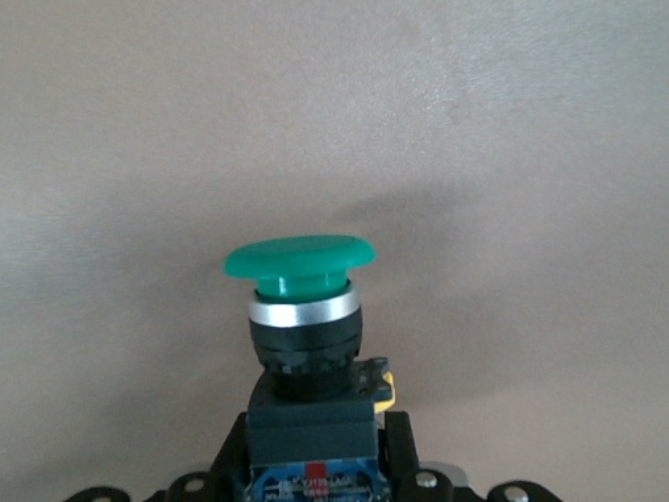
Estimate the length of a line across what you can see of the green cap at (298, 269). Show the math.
Physical size ≈ 3.4 cm
Opposite edges: (231, 276), (367, 262)
Size in pixels = √((367 − 231)² + (276 − 262)²) = 137 px
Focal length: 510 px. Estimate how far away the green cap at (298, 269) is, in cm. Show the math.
Distance = focal length × physical size / size in pixels = 510 × 3.4 / 137 = 12.7 cm
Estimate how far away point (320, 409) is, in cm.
12.4
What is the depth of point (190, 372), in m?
0.187
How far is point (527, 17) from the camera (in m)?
0.170
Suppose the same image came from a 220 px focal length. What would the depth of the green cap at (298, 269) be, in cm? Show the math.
Distance = focal length × physical size / size in pixels = 220 × 3.4 / 137 = 5.5 cm
